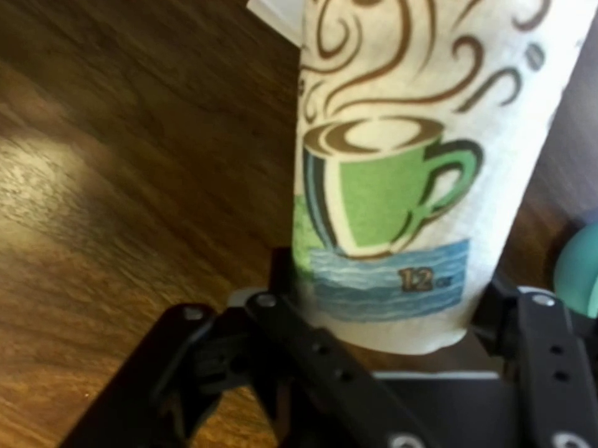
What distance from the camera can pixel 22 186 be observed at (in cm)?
15.5

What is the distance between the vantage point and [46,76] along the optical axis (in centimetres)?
15.2

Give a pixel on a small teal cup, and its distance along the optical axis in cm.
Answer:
(586, 265), 19.3 cm

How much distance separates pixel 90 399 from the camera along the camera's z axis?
173mm

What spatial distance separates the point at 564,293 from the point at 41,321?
21.5 centimetres

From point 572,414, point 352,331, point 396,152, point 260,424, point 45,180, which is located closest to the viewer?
point 572,414

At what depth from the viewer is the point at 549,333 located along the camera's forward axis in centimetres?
10.3

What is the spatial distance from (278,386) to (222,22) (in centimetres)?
12.8

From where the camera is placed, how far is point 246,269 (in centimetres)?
18.2

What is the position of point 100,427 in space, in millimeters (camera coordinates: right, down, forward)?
(-35, 36, 80)

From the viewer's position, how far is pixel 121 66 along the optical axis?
15.8cm

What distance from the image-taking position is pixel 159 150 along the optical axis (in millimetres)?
166

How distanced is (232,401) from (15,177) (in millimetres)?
118

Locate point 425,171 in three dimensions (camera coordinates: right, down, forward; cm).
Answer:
(2.9, -1.2, 10.5)

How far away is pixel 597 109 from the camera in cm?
21.6

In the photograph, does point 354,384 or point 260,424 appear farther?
point 260,424

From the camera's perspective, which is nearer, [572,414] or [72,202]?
[572,414]

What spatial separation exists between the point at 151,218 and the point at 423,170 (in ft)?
0.345
